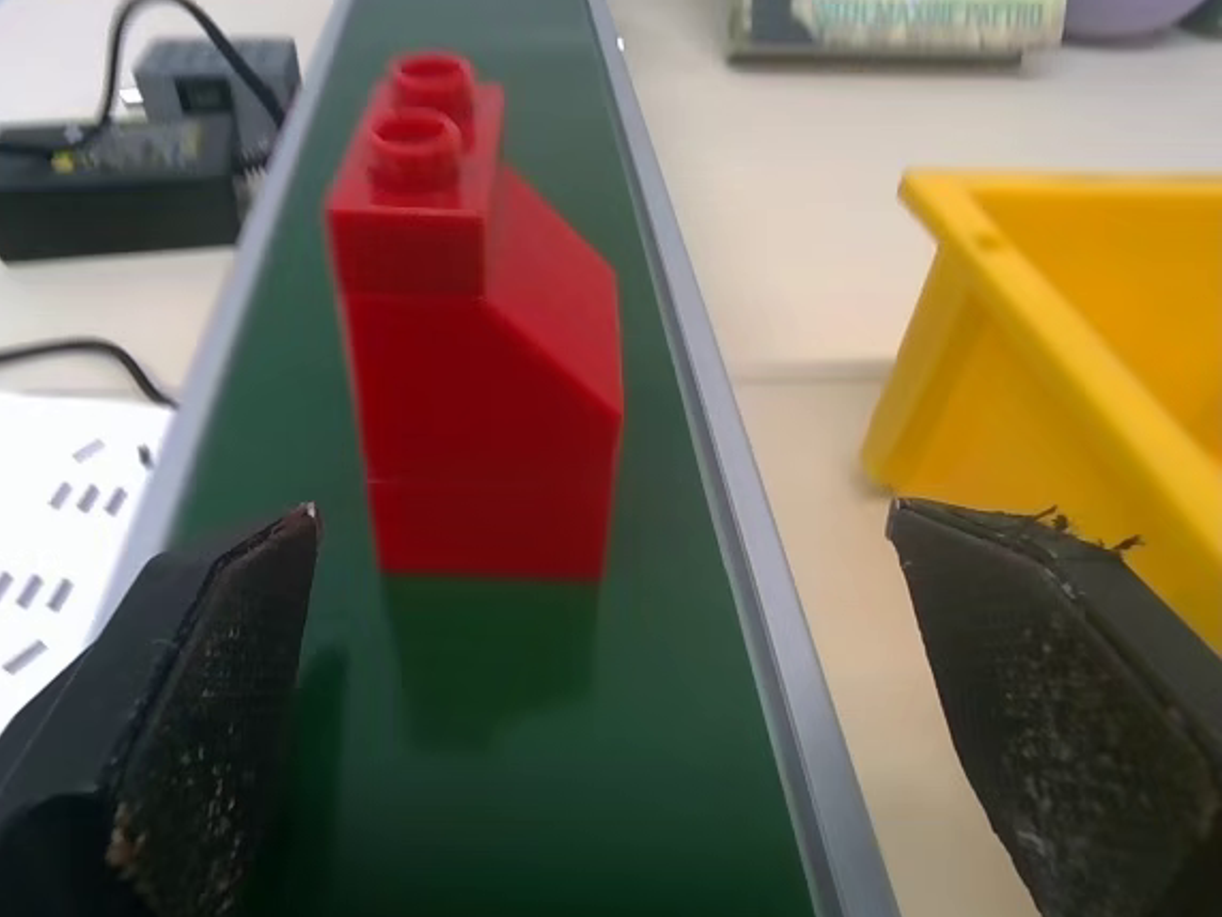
**Question:** In the real world, how long is the red block?
**Answer:** 6.7 cm.

